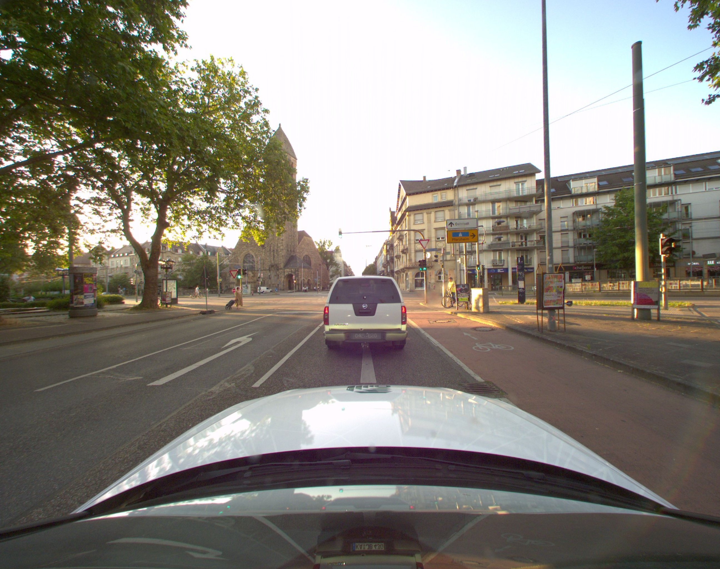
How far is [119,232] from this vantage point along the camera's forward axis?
80.9ft

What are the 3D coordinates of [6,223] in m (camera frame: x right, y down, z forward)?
(-20.29, -3.32, 15.25)

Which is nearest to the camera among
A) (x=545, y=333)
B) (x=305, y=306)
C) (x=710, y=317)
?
(x=545, y=333)

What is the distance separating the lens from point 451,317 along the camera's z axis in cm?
1128

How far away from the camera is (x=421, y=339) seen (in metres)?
7.57

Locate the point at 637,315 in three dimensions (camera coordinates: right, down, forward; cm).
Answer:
(908, 108, 898)

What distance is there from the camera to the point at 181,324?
42.1 ft

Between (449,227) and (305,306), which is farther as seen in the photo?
(305,306)

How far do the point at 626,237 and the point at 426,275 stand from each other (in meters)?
27.8

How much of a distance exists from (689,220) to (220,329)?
199 ft

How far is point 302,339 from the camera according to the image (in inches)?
299

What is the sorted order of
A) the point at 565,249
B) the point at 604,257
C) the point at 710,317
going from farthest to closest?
1. the point at 565,249
2. the point at 604,257
3. the point at 710,317

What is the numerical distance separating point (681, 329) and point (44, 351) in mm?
17597

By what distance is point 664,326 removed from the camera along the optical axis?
7.61m

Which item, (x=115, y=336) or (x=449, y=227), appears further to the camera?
(x=449, y=227)

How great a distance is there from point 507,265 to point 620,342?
43866 mm

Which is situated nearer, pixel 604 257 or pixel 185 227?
pixel 185 227

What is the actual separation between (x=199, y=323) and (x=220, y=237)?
50.2 feet

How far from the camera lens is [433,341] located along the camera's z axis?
717cm

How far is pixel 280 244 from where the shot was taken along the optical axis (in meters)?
77.7

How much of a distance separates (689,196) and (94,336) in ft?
215

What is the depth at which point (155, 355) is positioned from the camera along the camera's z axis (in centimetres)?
640

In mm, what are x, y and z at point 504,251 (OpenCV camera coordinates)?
(23542, -5147, 45381)
